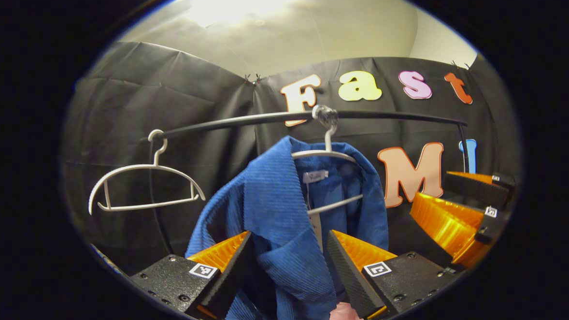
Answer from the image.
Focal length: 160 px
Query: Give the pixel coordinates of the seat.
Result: can't see any seat
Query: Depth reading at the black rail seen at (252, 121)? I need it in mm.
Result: roughly 255 mm
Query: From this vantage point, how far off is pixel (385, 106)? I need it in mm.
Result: roughly 602 mm
